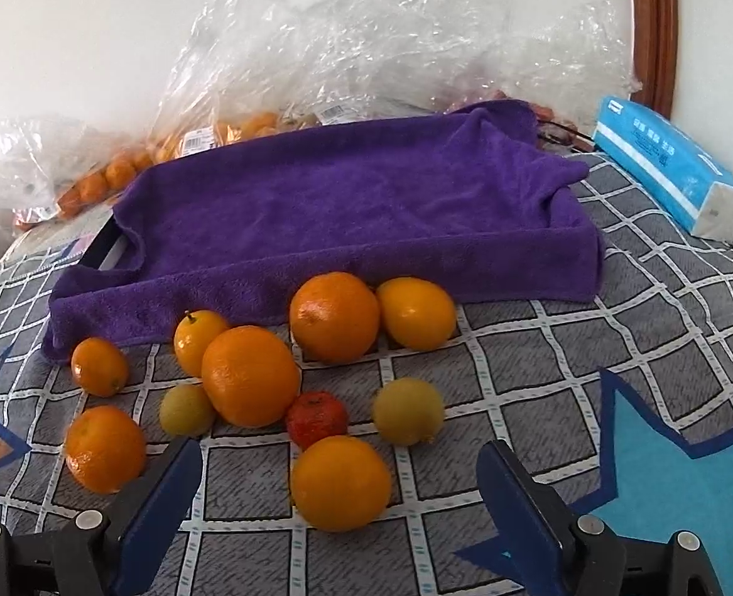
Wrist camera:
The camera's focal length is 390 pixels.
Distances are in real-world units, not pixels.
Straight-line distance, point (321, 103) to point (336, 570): 38.7 cm.
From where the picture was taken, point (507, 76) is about 38.5 cm away.
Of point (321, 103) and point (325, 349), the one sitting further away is point (321, 103).
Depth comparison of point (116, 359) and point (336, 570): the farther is point (116, 359).
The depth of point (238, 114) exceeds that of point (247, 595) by 28.6 cm.
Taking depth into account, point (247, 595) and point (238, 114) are 43.4 cm apart.
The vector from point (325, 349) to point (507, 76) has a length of 40.8 cm.
